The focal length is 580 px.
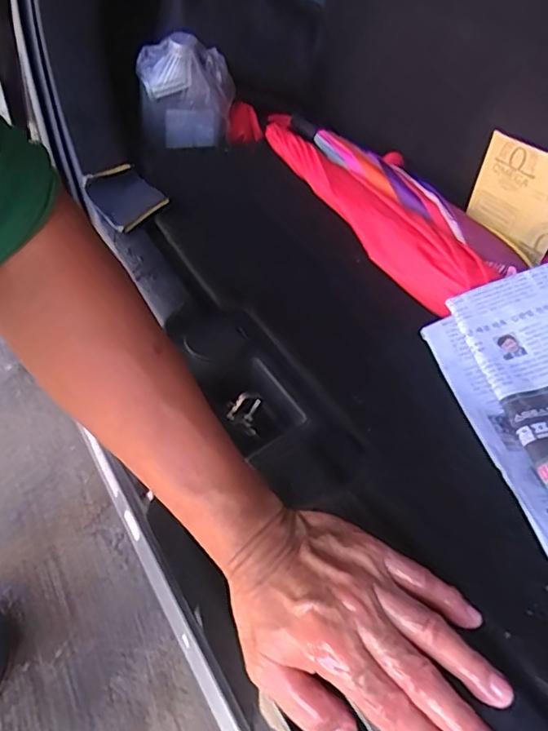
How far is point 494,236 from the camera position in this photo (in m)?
0.678

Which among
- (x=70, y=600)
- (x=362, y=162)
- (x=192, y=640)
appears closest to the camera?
(x=192, y=640)

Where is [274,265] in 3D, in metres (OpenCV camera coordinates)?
(0.001, -0.123, 0.715)

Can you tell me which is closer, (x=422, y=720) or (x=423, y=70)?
(x=422, y=720)

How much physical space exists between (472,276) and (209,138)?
0.515 m

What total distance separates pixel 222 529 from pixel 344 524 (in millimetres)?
81

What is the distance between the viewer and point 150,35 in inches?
32.83

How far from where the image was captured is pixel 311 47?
94.8cm

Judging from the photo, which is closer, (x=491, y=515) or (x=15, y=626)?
(x=491, y=515)

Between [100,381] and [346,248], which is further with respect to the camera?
[346,248]

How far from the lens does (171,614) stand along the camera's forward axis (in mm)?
534

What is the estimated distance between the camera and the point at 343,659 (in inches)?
12.57

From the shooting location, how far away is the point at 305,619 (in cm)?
33.3

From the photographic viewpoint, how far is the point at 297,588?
34.7 cm

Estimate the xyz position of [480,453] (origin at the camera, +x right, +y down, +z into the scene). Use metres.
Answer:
(0.166, 0.070, 0.467)

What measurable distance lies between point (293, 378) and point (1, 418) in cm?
128.8

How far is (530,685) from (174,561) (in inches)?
10.86

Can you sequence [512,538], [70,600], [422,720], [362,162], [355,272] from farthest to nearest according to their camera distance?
[70,600] → [362,162] → [355,272] → [512,538] → [422,720]

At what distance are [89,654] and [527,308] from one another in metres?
0.964

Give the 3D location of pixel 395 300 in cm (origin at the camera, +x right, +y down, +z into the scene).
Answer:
(13.3, -7.1, 63.5)

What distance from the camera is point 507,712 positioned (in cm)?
32.4

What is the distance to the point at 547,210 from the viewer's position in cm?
63.7

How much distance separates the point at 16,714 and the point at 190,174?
0.949 meters
